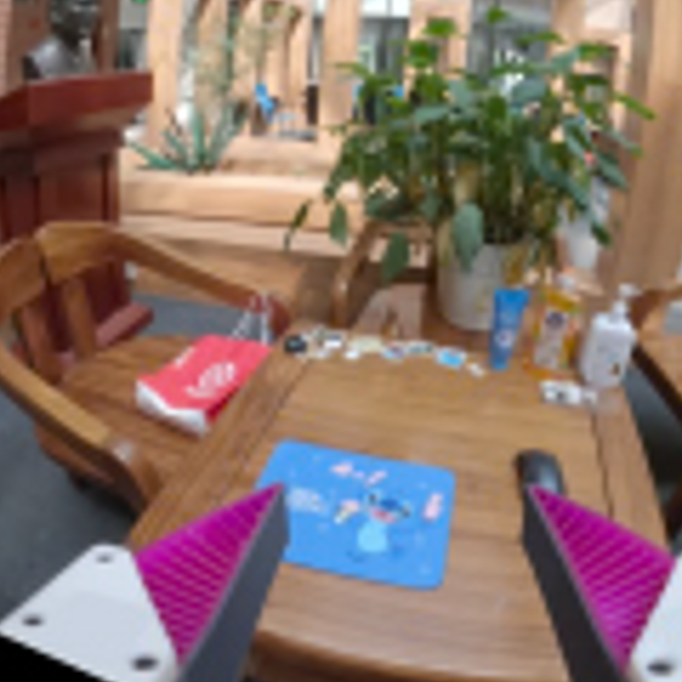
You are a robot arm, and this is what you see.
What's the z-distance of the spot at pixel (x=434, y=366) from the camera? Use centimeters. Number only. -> 92.4
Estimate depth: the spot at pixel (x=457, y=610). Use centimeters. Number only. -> 48.4
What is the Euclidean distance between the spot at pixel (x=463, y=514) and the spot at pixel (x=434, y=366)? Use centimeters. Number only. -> 36.2
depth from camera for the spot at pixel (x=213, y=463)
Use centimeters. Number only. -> 68.2
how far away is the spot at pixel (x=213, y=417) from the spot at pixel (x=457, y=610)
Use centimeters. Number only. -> 64.9
